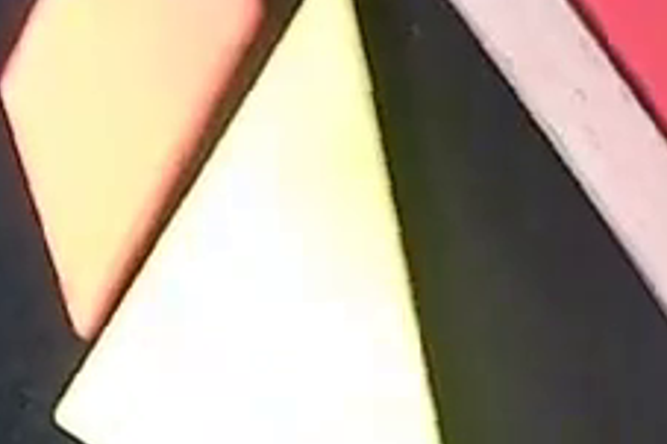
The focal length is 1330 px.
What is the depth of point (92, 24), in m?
0.169
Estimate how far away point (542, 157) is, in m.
0.165
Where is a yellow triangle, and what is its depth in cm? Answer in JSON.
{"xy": [277, 360], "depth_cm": 16.6}
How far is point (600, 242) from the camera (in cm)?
16.5
